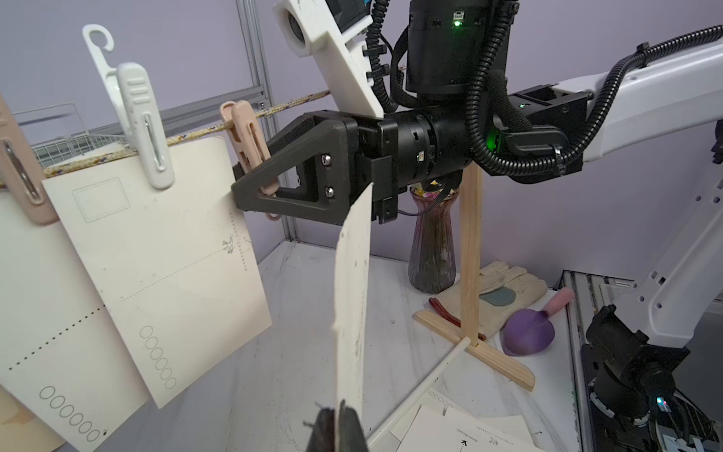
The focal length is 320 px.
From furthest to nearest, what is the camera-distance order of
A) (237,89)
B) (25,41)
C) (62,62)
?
(237,89)
(62,62)
(25,41)

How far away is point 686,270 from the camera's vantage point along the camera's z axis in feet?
1.22

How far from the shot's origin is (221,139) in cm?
21.2

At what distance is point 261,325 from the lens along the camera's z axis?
0.27 meters

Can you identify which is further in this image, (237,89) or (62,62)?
(237,89)

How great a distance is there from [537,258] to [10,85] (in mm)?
958

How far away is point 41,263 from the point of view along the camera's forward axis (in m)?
0.15

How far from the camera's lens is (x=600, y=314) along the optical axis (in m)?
0.45

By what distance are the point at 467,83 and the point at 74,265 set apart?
0.26 meters

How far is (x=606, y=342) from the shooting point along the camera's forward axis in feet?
1.44

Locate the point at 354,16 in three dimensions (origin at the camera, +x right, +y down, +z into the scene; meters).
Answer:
(-0.005, -0.119, 0.206)

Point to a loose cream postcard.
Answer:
[351, 308]

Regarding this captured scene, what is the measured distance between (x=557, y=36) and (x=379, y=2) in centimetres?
52.5

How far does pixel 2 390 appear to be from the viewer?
14.9 centimetres

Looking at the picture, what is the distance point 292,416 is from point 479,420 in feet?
0.92

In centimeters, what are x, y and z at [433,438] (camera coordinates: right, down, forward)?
(9.9, 28.0, 45.2)

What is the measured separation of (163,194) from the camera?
0.19m

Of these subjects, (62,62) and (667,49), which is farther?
(62,62)
